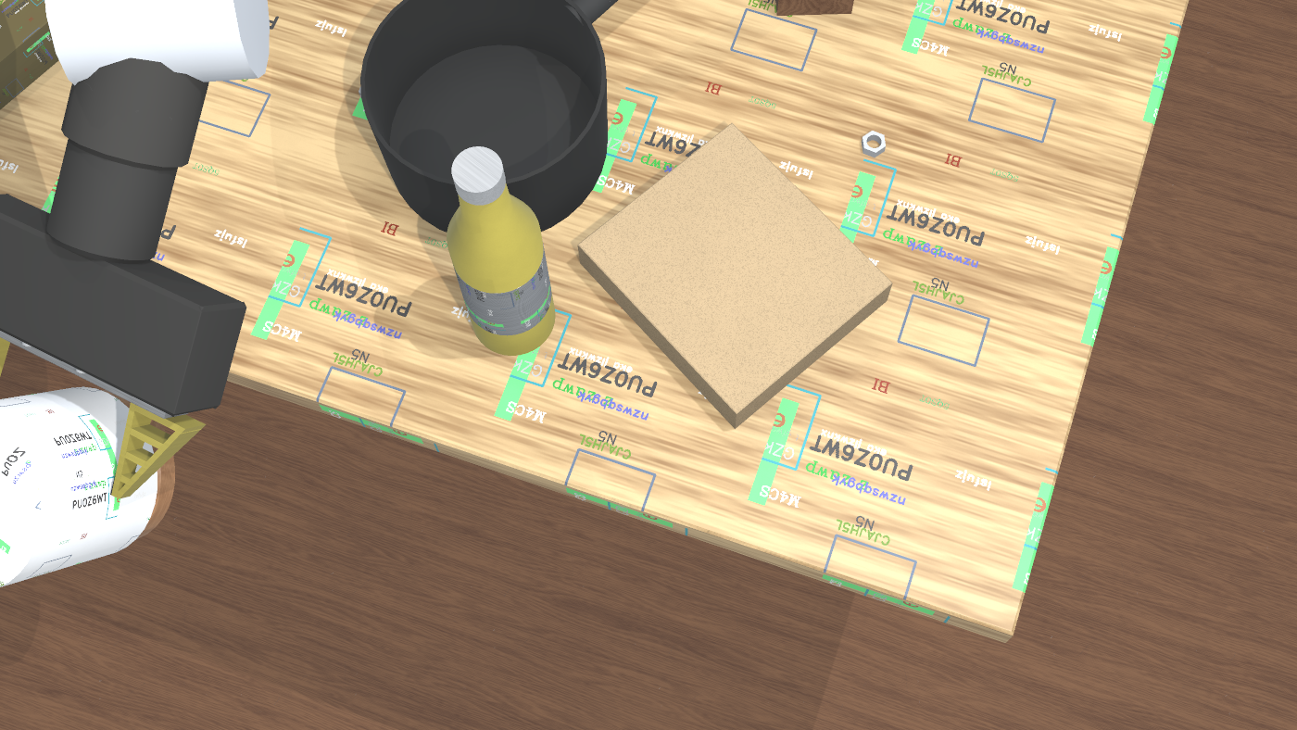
### Which one is less deep in the scene, the nut at <876, 138> or the bottle at <498, 258>? Answer in a sentence.
It's the bottle.

### What's the camera depth reading for the jar at <69, 482> in meters? Answer in a sentence.
It's about 0.77 meters away.

### Could you estimate how far the box at <734, 274> is from the camera in meters? Tell me briefly.
Maybe 1.15 meters.

### The bottle at <498, 258> and the jar at <69, 482>: distance in meters? Answer in a sentence.
They're about 0.33 meters apart.

### From where the camera stands, is the spot at pixel <1111, 188> or the spot at pixel <607, 510> closer? Answer in a sentence.
The spot at pixel <1111, 188> sits closer.

### Estimate the camera's range to the spot at pixel <1205, 222>. (Unit: meters) Answer in a sentence.
That's 2.11 meters.

### depth from camera for the spot at pixel <166, 548>
(Unit: meters) Answer in a sentence.
That's 1.98 meters.

### If you measured from the camera, would the spot at pixel <747, 157> or the spot at pixel <123, 509> be closer? Answer in a sentence.
That's the spot at pixel <123, 509>.

